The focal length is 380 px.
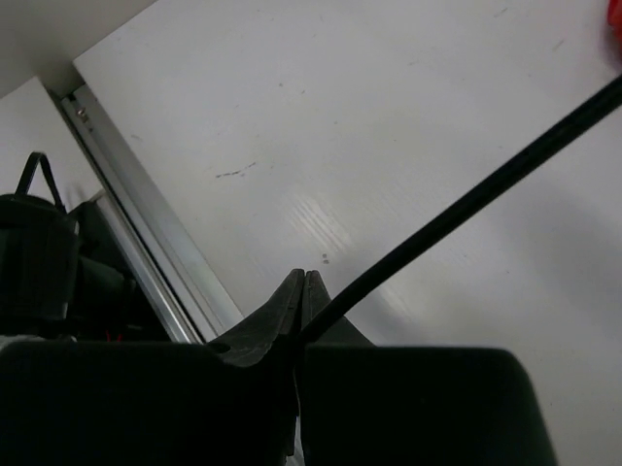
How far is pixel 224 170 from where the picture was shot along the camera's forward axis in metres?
0.36

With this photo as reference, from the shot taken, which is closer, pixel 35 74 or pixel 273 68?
pixel 273 68

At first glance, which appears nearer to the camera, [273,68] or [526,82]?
[526,82]

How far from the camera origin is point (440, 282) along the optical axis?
0.983ft

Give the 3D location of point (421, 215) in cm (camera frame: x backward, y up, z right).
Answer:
(-32.0, 1.3, 8.5)

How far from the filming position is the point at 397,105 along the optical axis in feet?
1.17

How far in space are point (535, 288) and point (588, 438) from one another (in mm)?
102

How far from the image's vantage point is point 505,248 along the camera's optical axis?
300 mm

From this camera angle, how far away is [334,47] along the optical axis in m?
0.39

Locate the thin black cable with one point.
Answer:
(486, 191)

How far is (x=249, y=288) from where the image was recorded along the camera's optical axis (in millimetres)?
323

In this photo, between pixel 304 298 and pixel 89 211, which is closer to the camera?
pixel 304 298

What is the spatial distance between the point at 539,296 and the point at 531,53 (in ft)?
0.75

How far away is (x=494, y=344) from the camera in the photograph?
279 millimetres

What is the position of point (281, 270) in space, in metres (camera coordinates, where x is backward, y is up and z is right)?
(-0.324, -0.034, -0.032)

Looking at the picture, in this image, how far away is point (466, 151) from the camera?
0.33 meters

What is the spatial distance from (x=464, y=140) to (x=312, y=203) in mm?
145

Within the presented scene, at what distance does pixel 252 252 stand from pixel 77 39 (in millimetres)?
341
